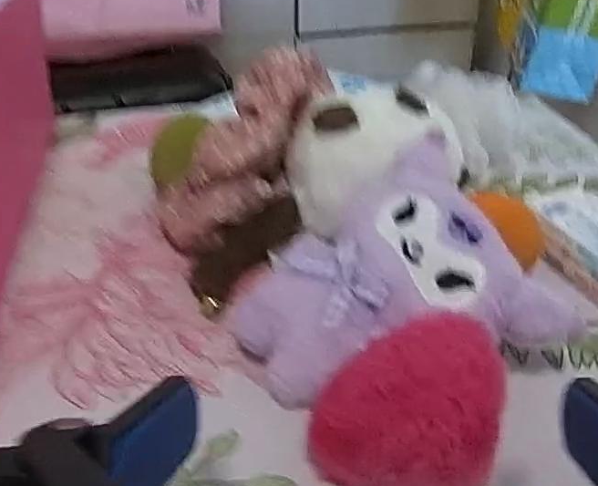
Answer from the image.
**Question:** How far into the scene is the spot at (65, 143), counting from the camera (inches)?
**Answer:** 16.0 in

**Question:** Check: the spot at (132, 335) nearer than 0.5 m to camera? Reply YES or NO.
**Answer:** YES

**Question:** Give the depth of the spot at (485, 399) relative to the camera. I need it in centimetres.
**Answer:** 18.9 cm

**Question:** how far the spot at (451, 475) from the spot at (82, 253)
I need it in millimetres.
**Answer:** 200 mm

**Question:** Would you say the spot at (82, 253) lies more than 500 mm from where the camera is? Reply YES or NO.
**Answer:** NO

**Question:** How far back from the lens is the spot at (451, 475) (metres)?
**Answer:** 0.180 m

